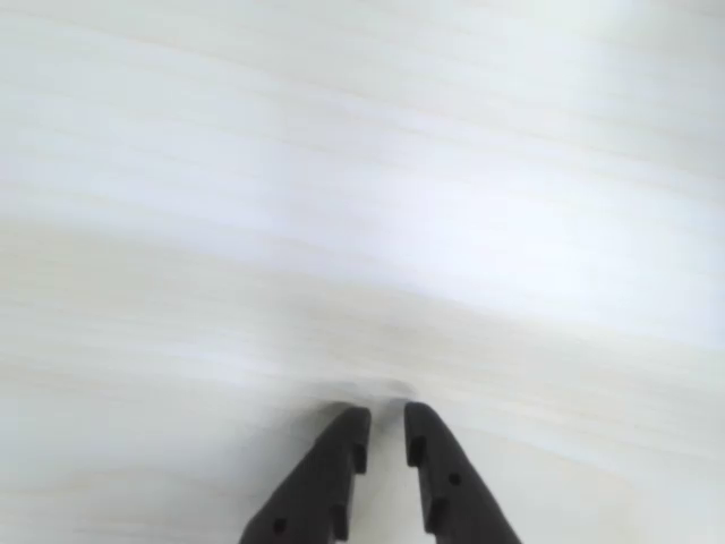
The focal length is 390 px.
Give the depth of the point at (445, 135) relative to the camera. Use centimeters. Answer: 12
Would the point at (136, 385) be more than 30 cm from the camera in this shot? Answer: No
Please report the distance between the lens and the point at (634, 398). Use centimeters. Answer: 13
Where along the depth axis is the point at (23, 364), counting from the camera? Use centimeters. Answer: 12
